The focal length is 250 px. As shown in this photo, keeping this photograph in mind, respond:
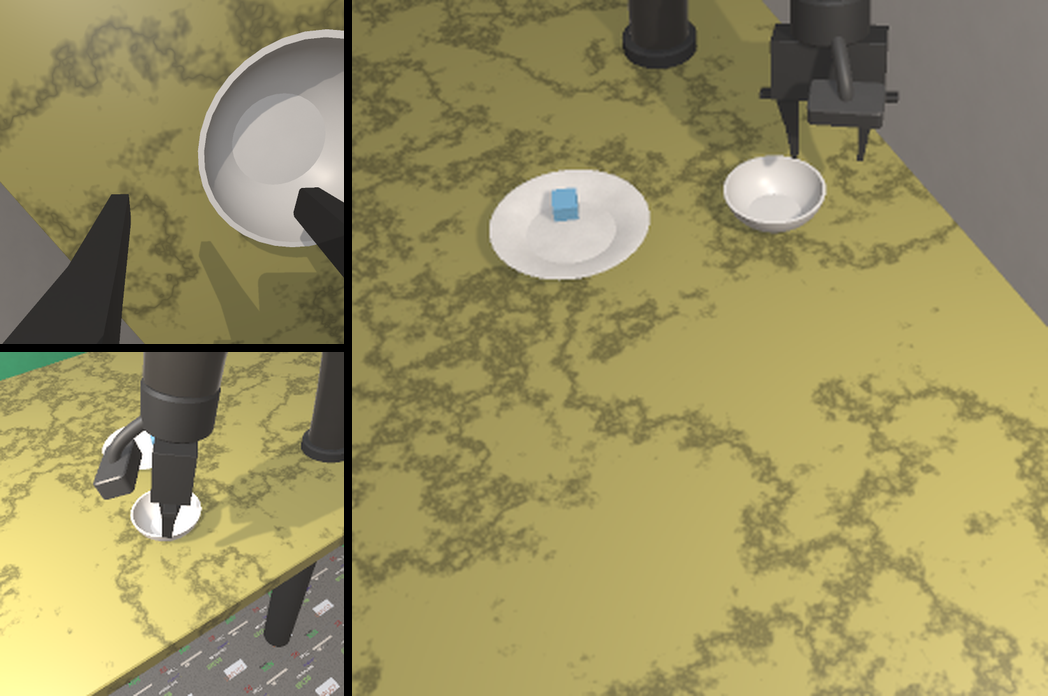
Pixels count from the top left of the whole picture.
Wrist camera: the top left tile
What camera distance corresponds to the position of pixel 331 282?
18.7 centimetres

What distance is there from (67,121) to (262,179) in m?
0.126

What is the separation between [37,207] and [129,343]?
2.423ft

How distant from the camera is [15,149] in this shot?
152 mm

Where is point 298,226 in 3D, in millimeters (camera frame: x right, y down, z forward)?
(71, 31, 145)

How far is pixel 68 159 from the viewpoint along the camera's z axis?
0.155m

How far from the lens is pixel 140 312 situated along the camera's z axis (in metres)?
0.189

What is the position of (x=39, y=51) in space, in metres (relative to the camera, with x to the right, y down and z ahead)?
(-0.076, -0.069, 0.138)

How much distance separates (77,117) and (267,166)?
120 millimetres

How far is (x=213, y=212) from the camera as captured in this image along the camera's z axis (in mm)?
169

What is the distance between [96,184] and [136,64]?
78 mm

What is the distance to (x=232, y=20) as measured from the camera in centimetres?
13.8

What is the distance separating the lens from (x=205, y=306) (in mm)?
189

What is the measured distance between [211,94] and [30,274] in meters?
0.606

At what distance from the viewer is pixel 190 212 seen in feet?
0.552

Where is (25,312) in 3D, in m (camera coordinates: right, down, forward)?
(-0.300, 0.289, 0.495)

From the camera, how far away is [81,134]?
0.496 feet
